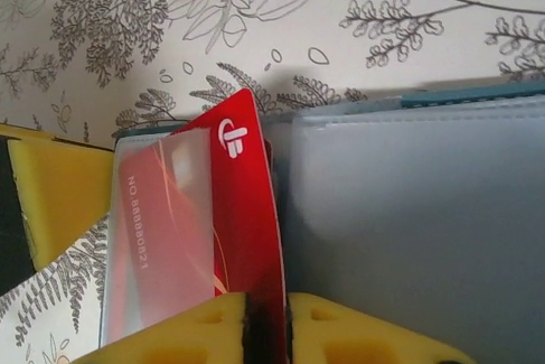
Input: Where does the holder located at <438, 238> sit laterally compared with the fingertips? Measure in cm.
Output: 3.2 cm to the right
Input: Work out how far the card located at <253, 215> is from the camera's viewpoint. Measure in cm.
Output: 9.6 cm
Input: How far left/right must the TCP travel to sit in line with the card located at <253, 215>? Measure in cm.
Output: 0.3 cm to the left
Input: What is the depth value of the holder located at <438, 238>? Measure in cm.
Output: 8.3 cm
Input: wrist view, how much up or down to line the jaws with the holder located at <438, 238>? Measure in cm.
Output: 2.1 cm up
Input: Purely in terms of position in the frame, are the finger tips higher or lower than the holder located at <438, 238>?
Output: lower
